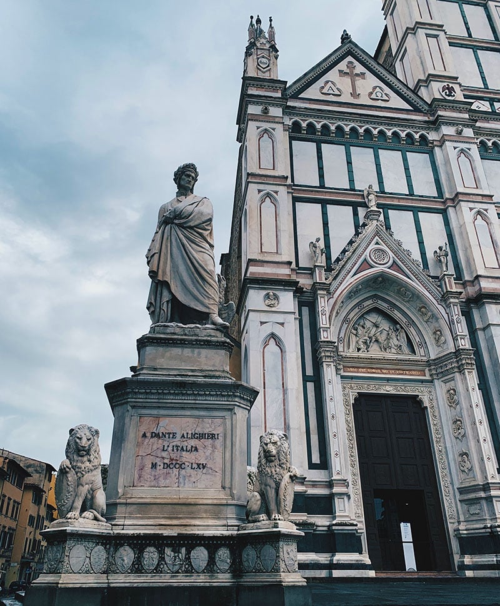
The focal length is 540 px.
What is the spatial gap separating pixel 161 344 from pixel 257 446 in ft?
22.5

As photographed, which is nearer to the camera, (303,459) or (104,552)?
(104,552)

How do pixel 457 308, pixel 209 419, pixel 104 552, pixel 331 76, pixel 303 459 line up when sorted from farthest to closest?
pixel 331 76
pixel 457 308
pixel 303 459
pixel 209 419
pixel 104 552

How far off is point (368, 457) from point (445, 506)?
2.52 meters

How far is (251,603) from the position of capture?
5984 millimetres

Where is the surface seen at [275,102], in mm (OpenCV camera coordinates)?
(976, -7745, 20641)

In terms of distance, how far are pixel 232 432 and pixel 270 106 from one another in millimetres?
16179

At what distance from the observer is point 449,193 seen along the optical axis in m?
20.4

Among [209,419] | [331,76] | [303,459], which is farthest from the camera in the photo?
[331,76]

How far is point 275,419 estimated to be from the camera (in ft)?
48.9

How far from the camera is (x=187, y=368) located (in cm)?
805

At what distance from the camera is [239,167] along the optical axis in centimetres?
2428

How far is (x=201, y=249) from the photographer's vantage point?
9102 millimetres

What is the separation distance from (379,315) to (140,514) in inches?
524

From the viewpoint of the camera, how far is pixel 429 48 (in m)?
23.9

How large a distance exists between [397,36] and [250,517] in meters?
26.7

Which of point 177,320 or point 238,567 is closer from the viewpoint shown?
point 238,567

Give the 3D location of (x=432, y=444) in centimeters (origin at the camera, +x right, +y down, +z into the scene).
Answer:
(559, 433, 1638)

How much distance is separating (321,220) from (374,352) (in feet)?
16.7

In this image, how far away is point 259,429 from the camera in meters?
14.6

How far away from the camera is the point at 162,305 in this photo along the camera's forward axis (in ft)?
28.8

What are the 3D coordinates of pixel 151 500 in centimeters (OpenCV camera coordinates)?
(-127, 254, 689)

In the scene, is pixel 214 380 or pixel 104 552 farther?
pixel 214 380
